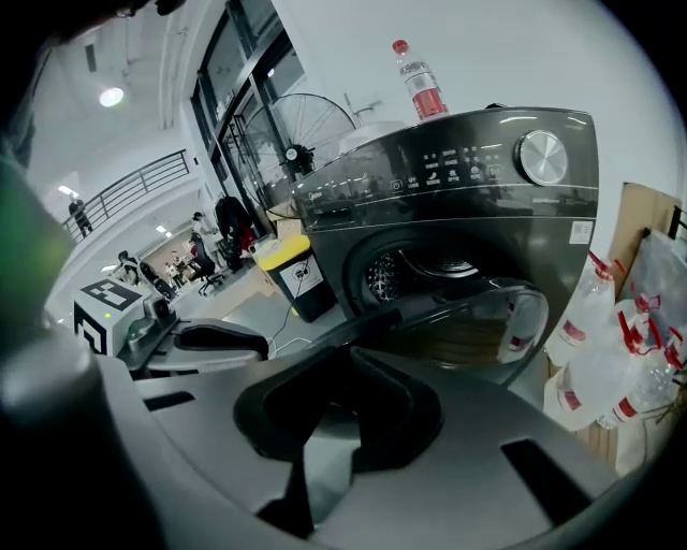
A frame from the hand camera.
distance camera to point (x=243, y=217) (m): 2.70
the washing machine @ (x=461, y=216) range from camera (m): 0.19
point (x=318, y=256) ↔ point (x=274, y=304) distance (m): 1.34
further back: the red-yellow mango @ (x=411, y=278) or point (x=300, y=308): Not in view.
